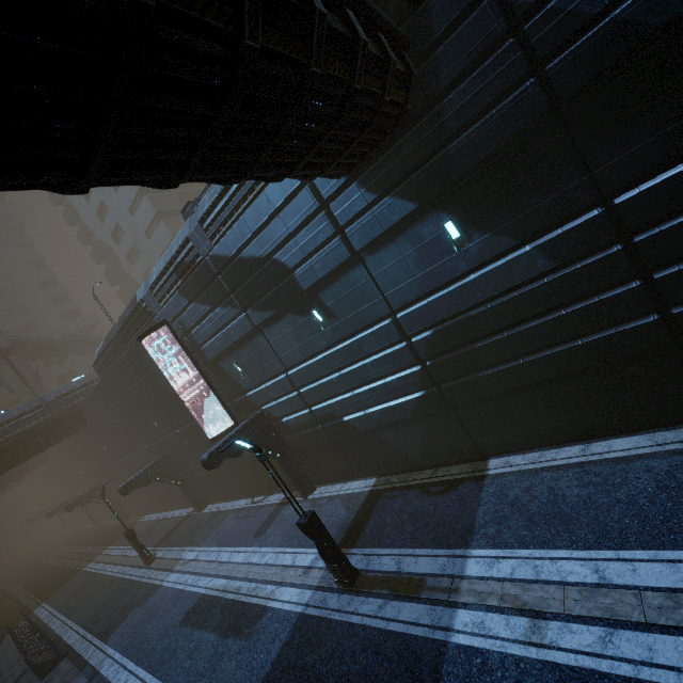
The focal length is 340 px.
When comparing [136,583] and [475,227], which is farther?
[136,583]

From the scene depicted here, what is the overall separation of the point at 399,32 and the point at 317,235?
5474mm

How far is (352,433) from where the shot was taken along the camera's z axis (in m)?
14.5

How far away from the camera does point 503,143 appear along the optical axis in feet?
26.2

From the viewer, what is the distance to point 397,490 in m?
13.2

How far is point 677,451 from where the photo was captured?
320 inches

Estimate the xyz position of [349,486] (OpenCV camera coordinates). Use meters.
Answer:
(0.37, 6.61, 15.61)

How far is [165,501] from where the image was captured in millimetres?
29391

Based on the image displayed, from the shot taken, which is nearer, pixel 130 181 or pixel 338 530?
pixel 130 181

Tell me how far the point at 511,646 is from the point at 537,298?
7.60 metres

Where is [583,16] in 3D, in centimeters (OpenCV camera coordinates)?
(467, -627, 659)

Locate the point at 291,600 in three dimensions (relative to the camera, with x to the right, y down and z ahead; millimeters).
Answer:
(-1611, 8401, 11086)

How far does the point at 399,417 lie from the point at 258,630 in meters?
8.12

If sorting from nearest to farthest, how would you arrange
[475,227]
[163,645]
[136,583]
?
[475,227], [163,645], [136,583]

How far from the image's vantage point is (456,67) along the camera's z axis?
7.85 m

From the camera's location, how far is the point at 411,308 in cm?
1084

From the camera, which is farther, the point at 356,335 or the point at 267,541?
the point at 267,541

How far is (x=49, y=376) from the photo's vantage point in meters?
48.4

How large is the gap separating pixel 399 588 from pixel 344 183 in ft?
37.7

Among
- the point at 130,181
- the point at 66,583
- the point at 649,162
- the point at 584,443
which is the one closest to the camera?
the point at 130,181

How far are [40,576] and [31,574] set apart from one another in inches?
235

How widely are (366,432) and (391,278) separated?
676cm

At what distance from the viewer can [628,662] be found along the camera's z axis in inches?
214
